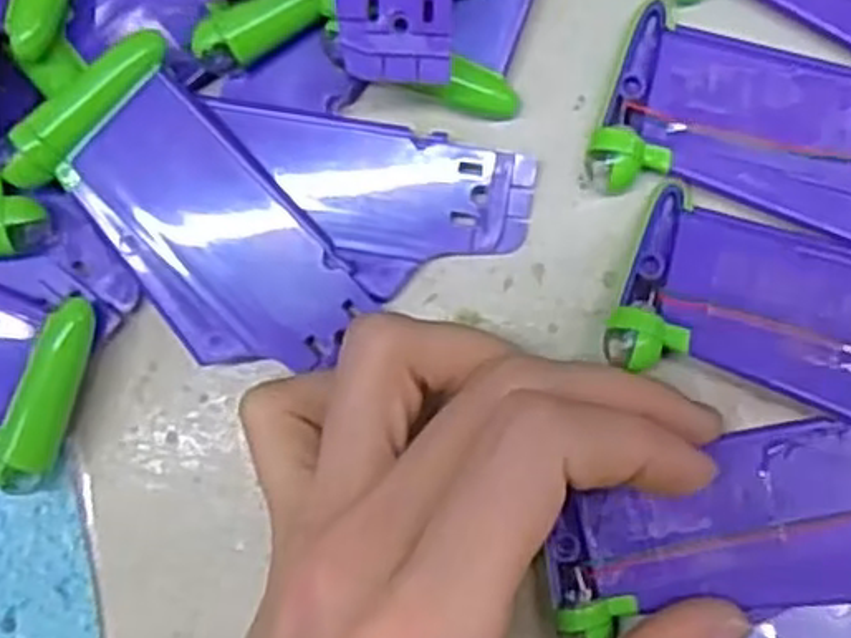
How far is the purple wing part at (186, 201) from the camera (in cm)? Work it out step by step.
Edges: (84, 66), (328, 364)
Real size: about 8.4 cm
Size in pixels = sqrt((328 - 84)^2 + (364 - 66)^2) = 385 px
Focal length: about 1020 px
Depth = focal length * real size / size in pixels = 1020 * 8.4 / 385 = 22.3 cm
